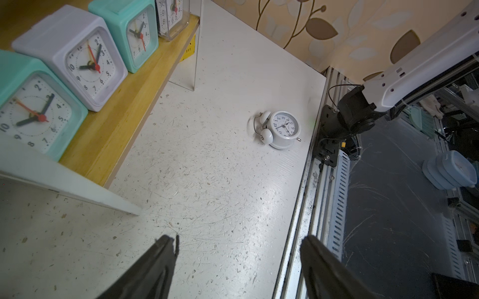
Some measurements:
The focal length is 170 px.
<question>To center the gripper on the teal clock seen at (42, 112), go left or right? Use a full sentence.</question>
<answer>Compared with the jaws, the teal clock seen at (42, 112) is off to the left.</answer>
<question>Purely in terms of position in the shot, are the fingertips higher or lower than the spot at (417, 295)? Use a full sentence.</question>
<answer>In the shot, the fingertips appear higher than the spot at (417, 295).</answer>
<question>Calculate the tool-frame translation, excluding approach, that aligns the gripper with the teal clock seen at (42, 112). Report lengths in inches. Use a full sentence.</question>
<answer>The sideways and vertical offset from the gripper's axis to the teal clock seen at (42, 112) is 6.1 inches to the left and 2.1 inches up.</answer>
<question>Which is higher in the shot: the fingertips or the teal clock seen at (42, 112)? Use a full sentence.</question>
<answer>The teal clock seen at (42, 112) is higher in the shot.</answer>
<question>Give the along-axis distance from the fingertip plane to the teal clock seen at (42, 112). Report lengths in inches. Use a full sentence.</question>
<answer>Moving straight along its axis, the tool tip reaches the level of the teal clock seen at (42, 112) after 2.6 inches.</answer>
